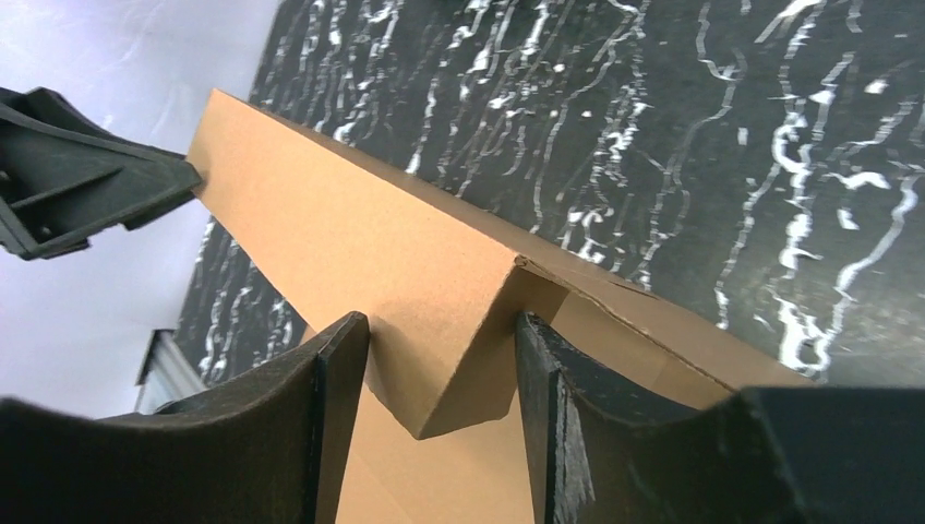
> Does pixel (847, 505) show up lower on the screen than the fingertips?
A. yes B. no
A
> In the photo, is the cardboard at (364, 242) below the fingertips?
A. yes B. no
B
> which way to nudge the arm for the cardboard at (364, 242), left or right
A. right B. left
B
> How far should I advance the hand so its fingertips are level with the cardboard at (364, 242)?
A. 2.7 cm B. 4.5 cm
A
